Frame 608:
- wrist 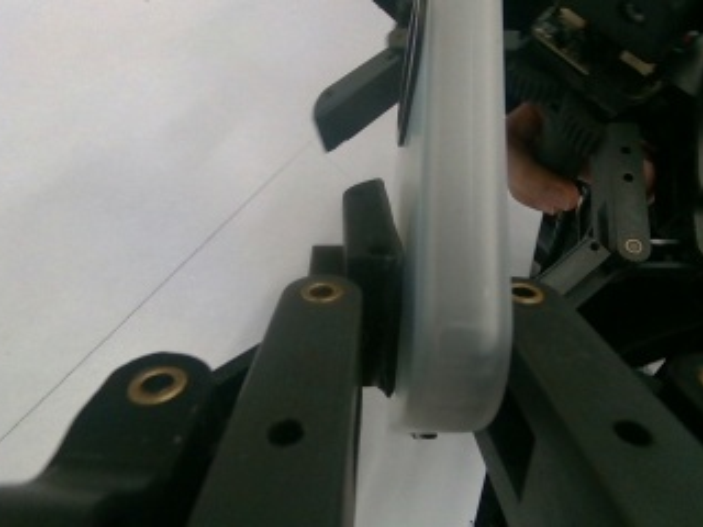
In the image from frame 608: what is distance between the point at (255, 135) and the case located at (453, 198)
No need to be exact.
0.26 m
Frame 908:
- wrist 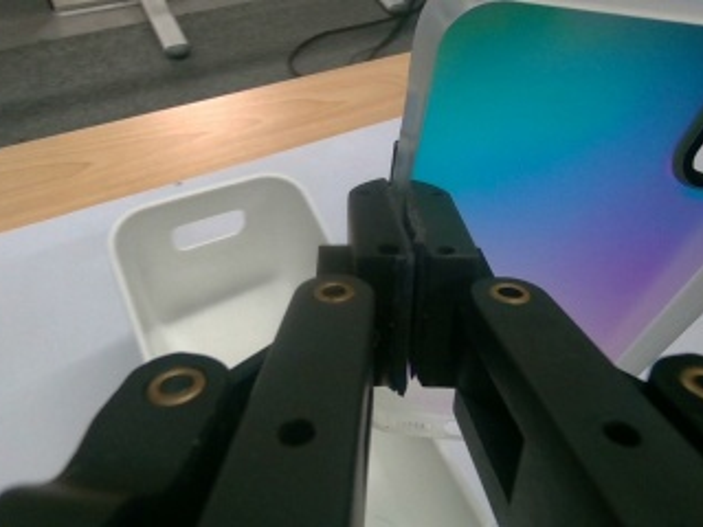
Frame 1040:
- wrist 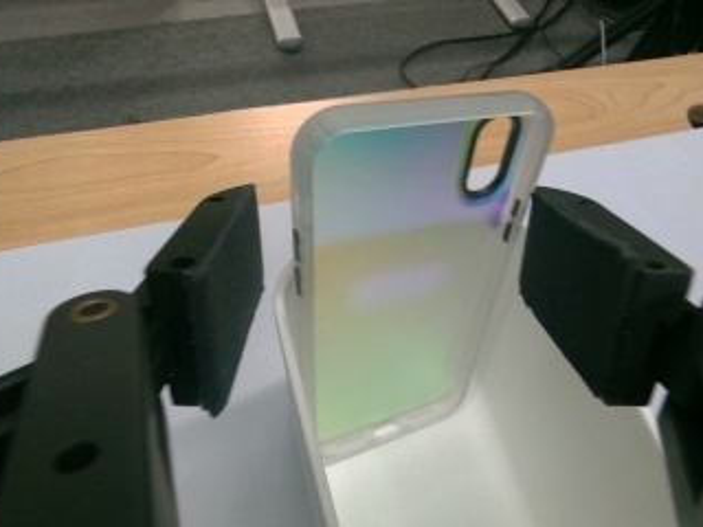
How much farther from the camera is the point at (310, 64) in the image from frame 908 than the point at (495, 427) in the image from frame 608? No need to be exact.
1.41 m
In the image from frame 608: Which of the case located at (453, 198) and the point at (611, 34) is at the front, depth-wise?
the case located at (453, 198)
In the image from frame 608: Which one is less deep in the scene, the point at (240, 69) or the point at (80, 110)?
the point at (80, 110)
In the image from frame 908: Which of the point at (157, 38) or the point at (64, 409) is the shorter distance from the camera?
the point at (64, 409)
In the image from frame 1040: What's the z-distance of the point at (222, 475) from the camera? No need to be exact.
0.20 m
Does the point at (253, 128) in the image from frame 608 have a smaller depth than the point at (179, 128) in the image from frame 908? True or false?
true
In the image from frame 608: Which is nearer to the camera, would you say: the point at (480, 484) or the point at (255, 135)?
the point at (480, 484)
